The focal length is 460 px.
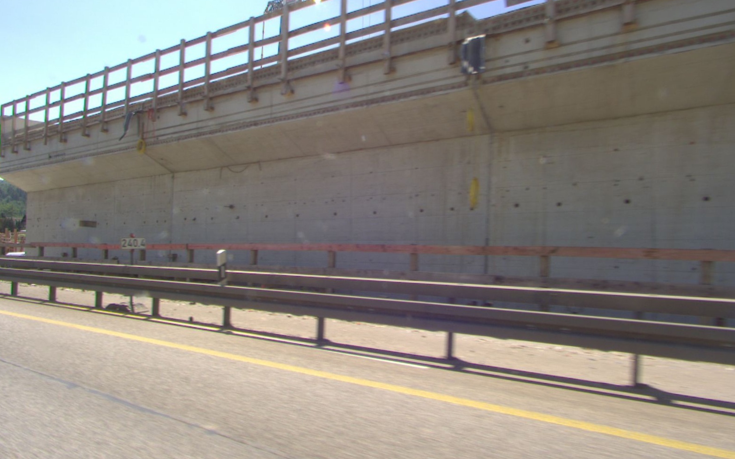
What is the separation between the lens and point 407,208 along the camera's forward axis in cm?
1019

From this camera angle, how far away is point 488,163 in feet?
30.1

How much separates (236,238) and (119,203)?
20.3 feet

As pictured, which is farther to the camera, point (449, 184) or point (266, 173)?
point (266, 173)

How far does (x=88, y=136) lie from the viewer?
15.3m

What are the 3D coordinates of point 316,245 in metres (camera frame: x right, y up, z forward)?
(-1.06, -0.31, 9.59)

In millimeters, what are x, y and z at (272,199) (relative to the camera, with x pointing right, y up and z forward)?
(-2570, 798, 12377)

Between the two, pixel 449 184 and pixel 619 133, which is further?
pixel 449 184

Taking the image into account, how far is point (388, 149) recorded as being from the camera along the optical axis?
34.3 ft

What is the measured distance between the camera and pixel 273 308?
669 centimetres

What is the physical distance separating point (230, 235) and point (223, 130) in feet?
9.78

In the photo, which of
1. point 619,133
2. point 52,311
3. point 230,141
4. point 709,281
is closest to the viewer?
point 709,281

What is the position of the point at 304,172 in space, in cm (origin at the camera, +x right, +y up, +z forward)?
(-163, 142, 1180)

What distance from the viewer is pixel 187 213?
14286 mm

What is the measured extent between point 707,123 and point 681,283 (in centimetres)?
252

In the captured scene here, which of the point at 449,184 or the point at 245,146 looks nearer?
the point at 449,184

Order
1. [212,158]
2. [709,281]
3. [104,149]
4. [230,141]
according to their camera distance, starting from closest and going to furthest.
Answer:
[709,281] → [230,141] → [212,158] → [104,149]

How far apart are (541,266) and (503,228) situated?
0.98m

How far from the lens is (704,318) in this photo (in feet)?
13.6

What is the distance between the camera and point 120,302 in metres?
10.3

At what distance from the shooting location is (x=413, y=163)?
1011cm

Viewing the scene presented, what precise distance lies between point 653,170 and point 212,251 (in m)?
11.2

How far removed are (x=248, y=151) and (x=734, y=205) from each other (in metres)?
10.4
